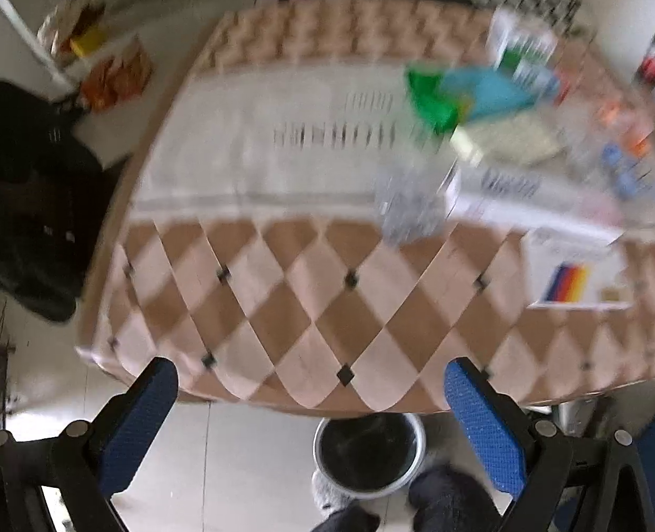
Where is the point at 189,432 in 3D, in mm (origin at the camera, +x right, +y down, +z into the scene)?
(-451, 553, 884)

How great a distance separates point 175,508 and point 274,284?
108.6cm

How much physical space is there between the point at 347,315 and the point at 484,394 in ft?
0.531

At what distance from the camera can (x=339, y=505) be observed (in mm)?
722

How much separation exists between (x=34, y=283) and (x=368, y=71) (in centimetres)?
90.2

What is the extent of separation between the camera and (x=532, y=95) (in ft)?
1.005

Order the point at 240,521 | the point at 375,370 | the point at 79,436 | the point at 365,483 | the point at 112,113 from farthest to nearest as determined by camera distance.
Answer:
the point at 112,113 → the point at 240,521 → the point at 365,483 → the point at 375,370 → the point at 79,436

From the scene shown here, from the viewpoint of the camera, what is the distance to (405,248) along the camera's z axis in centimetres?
26.2

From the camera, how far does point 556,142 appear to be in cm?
28.8

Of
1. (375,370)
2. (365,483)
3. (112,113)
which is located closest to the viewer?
(375,370)

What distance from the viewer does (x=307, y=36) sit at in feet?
1.331

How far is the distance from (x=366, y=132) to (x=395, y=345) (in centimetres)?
21.4

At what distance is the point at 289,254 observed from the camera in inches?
10.61

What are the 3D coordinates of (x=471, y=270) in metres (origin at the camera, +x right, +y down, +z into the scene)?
(0.121, 0.003, 0.250)

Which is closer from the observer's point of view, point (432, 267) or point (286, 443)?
point (432, 267)

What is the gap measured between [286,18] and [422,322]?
0.545m

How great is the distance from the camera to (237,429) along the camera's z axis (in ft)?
2.894

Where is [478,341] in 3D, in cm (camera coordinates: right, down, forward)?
(12.0, 5.9, 22.9)

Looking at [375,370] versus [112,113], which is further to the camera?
[112,113]

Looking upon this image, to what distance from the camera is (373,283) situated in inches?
10.01

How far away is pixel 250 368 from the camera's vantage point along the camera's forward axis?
0.238 metres

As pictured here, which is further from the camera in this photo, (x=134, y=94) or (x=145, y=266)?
(x=134, y=94)

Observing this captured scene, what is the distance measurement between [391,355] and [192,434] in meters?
0.949
